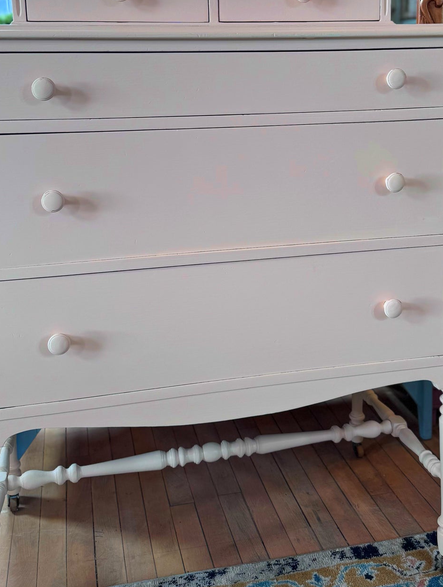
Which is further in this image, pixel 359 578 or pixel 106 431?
pixel 106 431

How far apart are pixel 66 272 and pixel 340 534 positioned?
0.92 m

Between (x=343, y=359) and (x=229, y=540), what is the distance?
1.83 ft

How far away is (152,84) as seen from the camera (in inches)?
46.0

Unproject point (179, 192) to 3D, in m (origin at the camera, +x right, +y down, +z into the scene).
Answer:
(-0.07, -0.17, 1.22)

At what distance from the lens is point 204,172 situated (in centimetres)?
122

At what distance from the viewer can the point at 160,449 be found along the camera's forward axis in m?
2.03

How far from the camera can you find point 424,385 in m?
2.01

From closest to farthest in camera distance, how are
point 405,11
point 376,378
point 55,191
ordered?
point 55,191 → point 376,378 → point 405,11

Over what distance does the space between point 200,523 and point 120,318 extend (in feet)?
2.31

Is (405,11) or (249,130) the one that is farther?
(405,11)

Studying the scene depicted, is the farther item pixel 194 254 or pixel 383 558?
pixel 383 558

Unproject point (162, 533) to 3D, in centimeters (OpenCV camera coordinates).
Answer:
(-14, 56, 169)

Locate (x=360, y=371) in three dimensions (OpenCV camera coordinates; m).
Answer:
(0.27, 0.15, 1.40)

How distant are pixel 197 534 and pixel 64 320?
2.35 feet

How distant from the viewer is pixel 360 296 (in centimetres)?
136

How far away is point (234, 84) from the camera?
3.94 ft

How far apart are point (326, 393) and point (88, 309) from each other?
0.49 m

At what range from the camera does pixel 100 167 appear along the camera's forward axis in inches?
46.5

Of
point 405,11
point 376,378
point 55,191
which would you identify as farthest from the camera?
point 405,11

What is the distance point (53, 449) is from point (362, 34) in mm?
1479

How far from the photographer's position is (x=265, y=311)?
4.33ft

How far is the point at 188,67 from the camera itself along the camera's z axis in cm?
118
